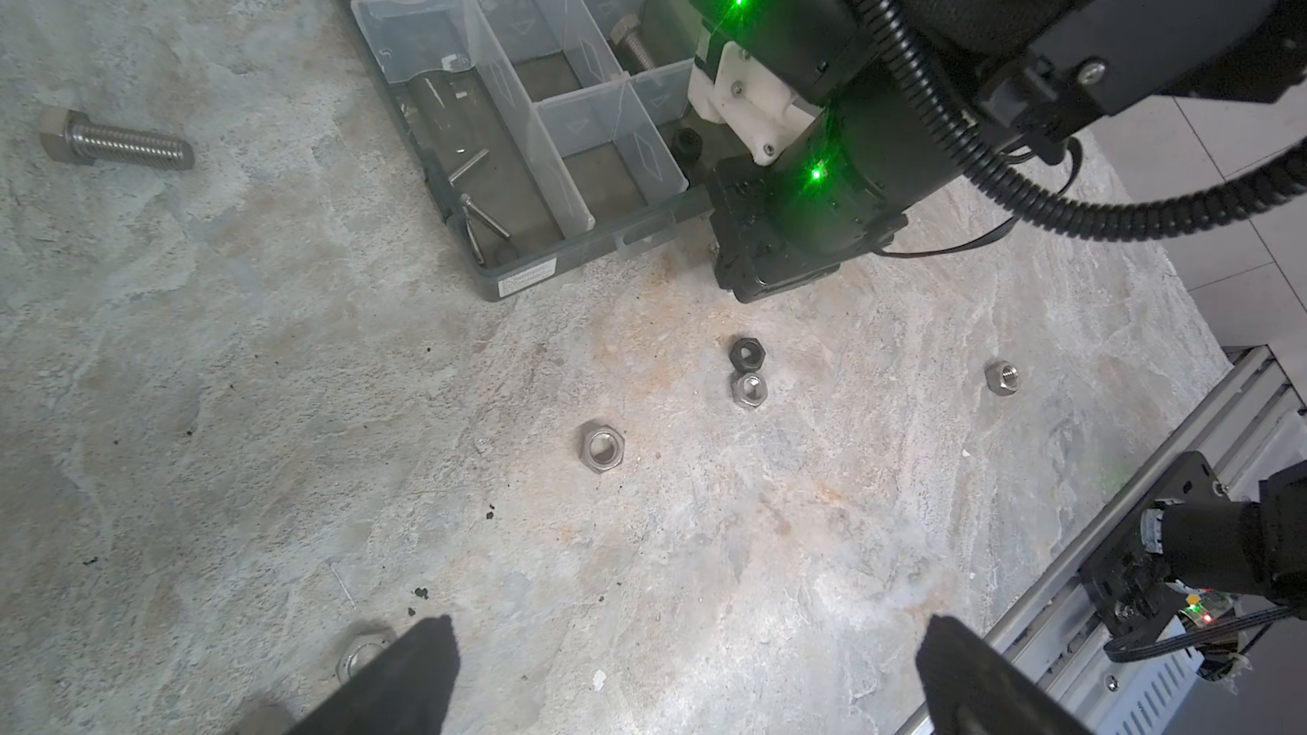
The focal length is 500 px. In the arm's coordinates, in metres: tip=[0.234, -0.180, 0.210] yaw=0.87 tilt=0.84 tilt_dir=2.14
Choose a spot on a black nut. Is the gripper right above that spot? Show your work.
Black nut: at (745, 354)
Spot straight below the gripper: (568, 573)
Gap right in the picture ≈ 0.110 m
Gap up in the picture ≈ 0.130 m
Picture right, in the arm's axes = (cos(yaw), sin(yaw)) = (cos(0.87), sin(0.87)) = (0.645, 0.764)
Picture up, in the arm's axes = (-sin(yaw), cos(yaw)) = (-0.764, 0.645)
Move = gap right * picture right + gap up * picture up = 0.110 * (0.645, 0.764) + 0.130 * (-0.764, 0.645) = (-0.028, 0.168) m
Target = tip + move = (0.234, -0.180) + (-0.028, 0.168) = (0.206, -0.012) m
Distance to move = sqrt((-0.028)^2 + 0.168^2) = 0.170 m
Lined up (within 0.02 m)? 0.170 >= 0.02, so no
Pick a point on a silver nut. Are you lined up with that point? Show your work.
Silver nut: at (601, 450)
Spot straight below the gripper: (568, 573)
Gap right in the picture ≈ 0.015 m
Gap up in the picture ≈ 0.063 m
Picture right, in the arm's axes = (cos(yaw), sin(yaw)) = (cos(0.87), sin(0.87)) = (0.645, 0.764)
Picture up, in the arm's axes = (-sin(yaw), cos(yaw)) = (-0.764, 0.645)
Move = gap right * picture right + gap up * picture up = 0.015 * (0.645, 0.764) + 0.063 * (-0.764, 0.645) = (-0.038, 0.052) m
Target = tip + move = (0.234, -0.180) + (-0.038, 0.052) = (0.196, -0.128) m
Distance to move = sqrt((-0.038)^2 + 0.052^2) = 0.064 m
Lined up (within 0.02 m)? 0.064 >= 0.02, so no
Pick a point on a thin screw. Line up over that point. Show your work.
Thin screw: at (171, 153)
Spot straight below the gripper: (568, 573)
Gap right in the picture ≈ -0.218 m
Gap up in the picture ≈ 0.194 m
Picture right, in the arm's axes = (cos(yaw), sin(yaw)) = (cos(0.87), sin(0.87)) = (0.645, 0.764)
Picture up, in the arm's axes = (-sin(yaw), cos(yaw)) = (-0.764, 0.645)
Move = gap right * picture right + gap up * picture up = -0.218 * (0.645, 0.764) + 0.194 * (-0.764, 0.645) = (-0.289, -0.041) m
Target = tip + move = (0.234, -0.180) + (-0.289, -0.041) = (-0.055, -0.221) m
Distance to move = sqrt((-0.289)^2 + (-0.041)^2) = 0.292 m
Lined up already (within 0.02 m)? 0.292 >= 0.02, so no
